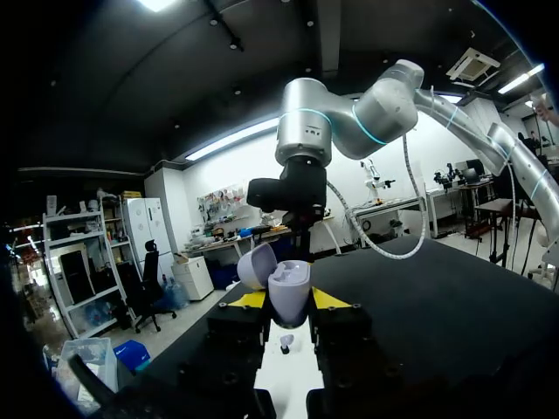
> what is distance of point (257, 92) to the camera
Answer in m.
I'd estimate 2.67 metres.
> Report the depth value at point (183, 257). Answer in m.
It's about 2.32 metres away.
> How far does point (253, 166) lie from the point of view of this shot (m)?
Roughly 3.28 metres.
> Determine whether point (428, 310) is positioned farther from the camera than point (176, 188).
No.
